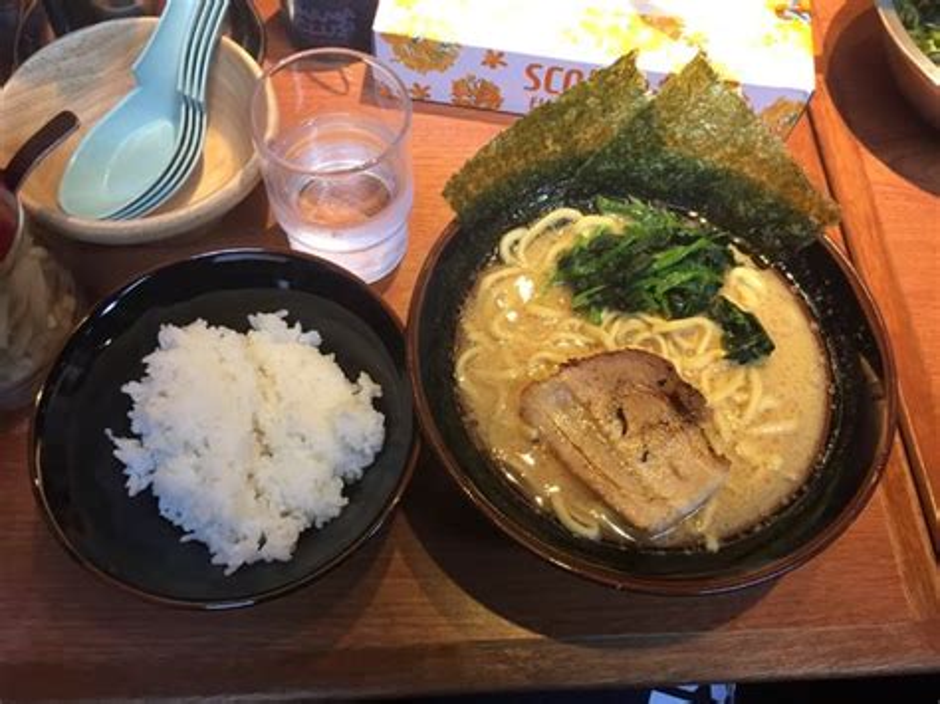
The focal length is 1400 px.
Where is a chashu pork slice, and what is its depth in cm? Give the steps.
Location: (629, 435)
Edges: (556, 373), (706, 498)
Apparent size = sqrt((706 - 556)**2 + (498 - 373)**2) = 195 px
True size ~ 7.8 cm
Distance = focal length * true size / apparent size = 1400 * 7.8 / 195 = 56.0 cm
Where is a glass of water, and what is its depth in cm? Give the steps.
Location: (338, 157)
Edges: (310, 50), (367, 280)
Apparent size = sqrt((367 - 310)**2 + (280 - 50)**2) = 237 px
True size ~ 10.7 cm
Distance = focal length * true size / apparent size = 1400 * 10.7 / 237 = 63.2 cm
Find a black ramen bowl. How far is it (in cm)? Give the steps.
Location: (675, 566)
Edges: (417, 403), (885, 455)
Apparent size = sqrt((885 - 417)**2 + (455 - 403)**2) = 471 px
True size ~ 18.8 cm
Distance = focal length * true size / apparent size = 1400 * 18.8 / 471 = 55.9 cm
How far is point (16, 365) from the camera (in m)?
0.575
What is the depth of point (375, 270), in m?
0.634
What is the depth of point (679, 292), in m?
0.609
